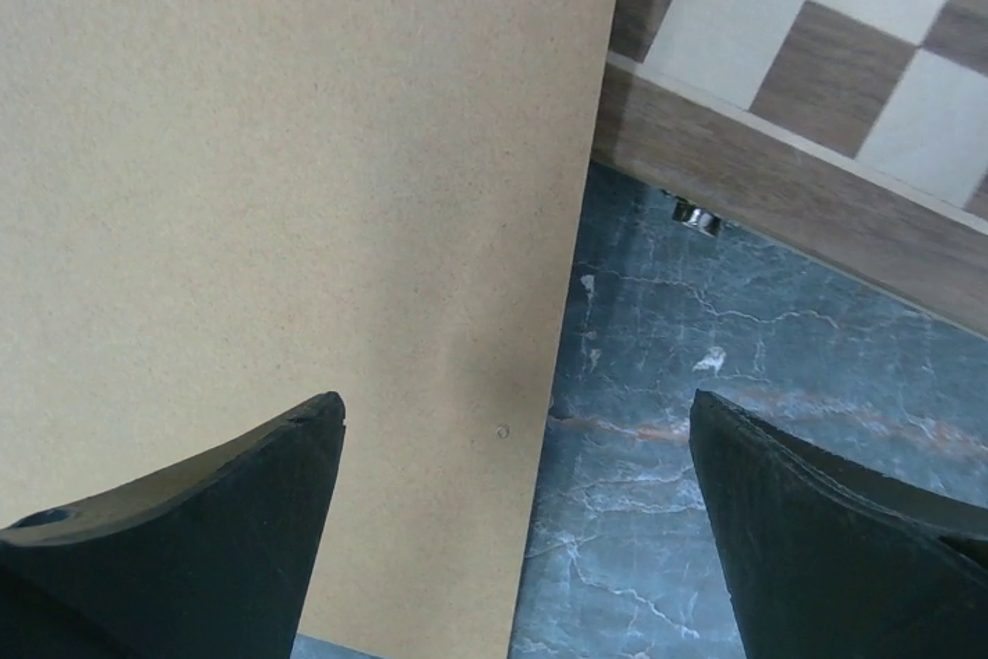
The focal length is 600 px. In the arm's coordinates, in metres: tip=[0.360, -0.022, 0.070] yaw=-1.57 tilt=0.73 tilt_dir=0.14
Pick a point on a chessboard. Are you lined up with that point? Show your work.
Chessboard: at (905, 83)
Spot straight below the gripper: (529, 374)
Gap right in the image ≈ 0.097 m
Gap up in the image ≈ 0.079 m
Image right, in the arm's axes = (cos(yaw), sin(yaw)) = (cos(-1.57), sin(-1.57)) = (0.001, -1.000)
Image up, in the arm's axes = (-sin(yaw), cos(yaw)) = (1.000, 0.001)
Move = gap right × image right + gap up × image up = 0.097 × (0.001, -1.000) + 0.079 × (1.000, 0.001) = (0.079, -0.097) m
Goal = tip + move = (0.360, -0.022) + (0.079, -0.097) = (0.439, -0.119) m
Length of the move = √(0.079² + (-0.097)²) = 0.125 m
Lined up (within 0.02 m)? 0.125 ≥ 0.02, so no
